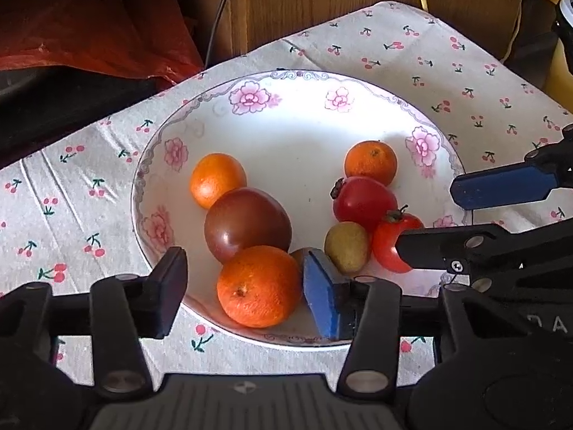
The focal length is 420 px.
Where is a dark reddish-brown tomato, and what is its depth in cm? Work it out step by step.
Position in the image: (248, 225)
Endpoints: (203, 231), (286, 214)
Size in the image = sqrt((286 - 203)^2 + (231 - 214)^2) = 85 px
Actual size: about 4.0 cm
Depth = focal length * actual size / size in the image = 420 * 4.0 / 85 = 19.8 cm
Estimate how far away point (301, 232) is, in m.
0.22
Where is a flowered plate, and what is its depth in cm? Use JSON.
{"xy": [285, 97], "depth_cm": 27.6}
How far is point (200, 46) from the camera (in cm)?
45.5
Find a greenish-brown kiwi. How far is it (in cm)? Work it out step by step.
Position in the image: (346, 247)
Endpoints: (330, 228), (366, 264)
Size in the image = sqrt((366 - 330)^2 + (264 - 228)^2) = 51 px
Actual size: about 2.5 cm
Depth = focal length * actual size / size in the image = 420 * 2.5 / 51 = 20.6 cm
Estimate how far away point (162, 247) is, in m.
0.20
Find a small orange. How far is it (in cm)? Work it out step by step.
Position in the image: (218, 179)
Endpoints: (190, 193), (239, 162)
Size in the image = sqrt((239 - 190)^2 + (193 - 162)^2) = 58 px
Actual size: about 3.1 cm
Depth = focal length * actual size / size in the image = 420 * 3.1 / 58 = 22.4 cm
